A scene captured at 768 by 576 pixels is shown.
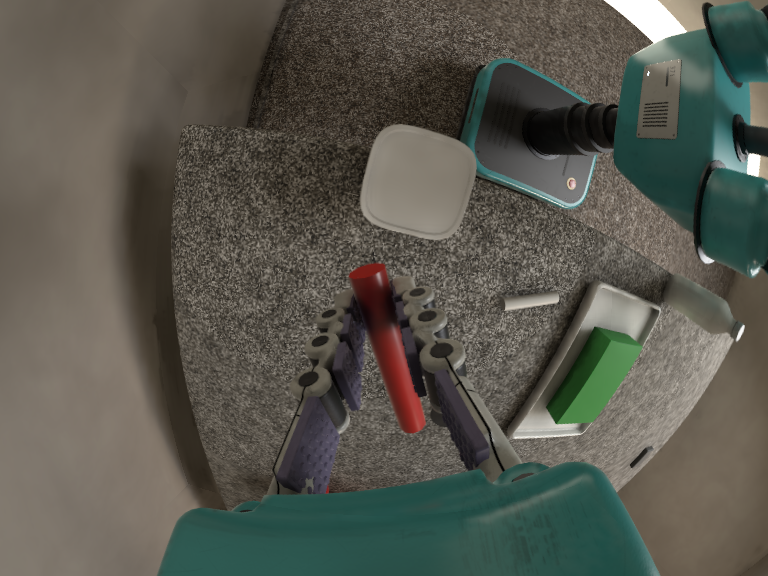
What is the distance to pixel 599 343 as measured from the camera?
0.429 m

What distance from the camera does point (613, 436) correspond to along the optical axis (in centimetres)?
64.3

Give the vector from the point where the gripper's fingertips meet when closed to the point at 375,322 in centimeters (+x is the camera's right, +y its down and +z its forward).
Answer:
(-0.2, 0.3, 0.1)

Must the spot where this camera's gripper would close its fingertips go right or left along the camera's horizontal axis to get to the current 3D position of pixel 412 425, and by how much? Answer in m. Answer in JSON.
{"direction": "right", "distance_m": 0.022}

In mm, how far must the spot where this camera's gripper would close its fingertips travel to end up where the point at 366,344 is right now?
310

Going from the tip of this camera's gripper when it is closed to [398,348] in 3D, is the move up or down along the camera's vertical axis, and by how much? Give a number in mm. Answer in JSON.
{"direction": "down", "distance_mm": 19}

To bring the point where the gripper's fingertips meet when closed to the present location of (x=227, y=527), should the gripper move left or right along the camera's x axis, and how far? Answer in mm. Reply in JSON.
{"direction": "left", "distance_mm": 25}

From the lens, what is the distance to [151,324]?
0.685 metres

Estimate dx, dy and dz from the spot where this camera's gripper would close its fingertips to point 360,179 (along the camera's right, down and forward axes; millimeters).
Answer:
(-27, -153, 203)

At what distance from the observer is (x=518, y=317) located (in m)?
0.441

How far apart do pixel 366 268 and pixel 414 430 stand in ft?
0.388

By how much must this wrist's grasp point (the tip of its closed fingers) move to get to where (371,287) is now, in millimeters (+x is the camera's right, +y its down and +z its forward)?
(-3, -15, -7)

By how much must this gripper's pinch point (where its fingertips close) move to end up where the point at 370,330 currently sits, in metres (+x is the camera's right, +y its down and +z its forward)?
(-0.004, 0.008, 0.004)

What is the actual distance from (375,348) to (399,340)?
0.014 metres

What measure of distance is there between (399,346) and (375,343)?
0.014 metres

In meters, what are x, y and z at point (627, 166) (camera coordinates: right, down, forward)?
(0.475, -0.237, 0.390)

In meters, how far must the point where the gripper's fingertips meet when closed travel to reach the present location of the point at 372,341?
0.018

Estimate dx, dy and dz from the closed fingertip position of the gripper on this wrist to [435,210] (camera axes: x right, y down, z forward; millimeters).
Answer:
(58, -98, 151)

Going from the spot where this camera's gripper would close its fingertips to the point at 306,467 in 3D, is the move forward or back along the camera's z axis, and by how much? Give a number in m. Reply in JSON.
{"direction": "back", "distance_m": 0.082}

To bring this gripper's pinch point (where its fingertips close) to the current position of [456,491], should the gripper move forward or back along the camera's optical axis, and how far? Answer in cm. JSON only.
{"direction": "back", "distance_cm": 11.0}
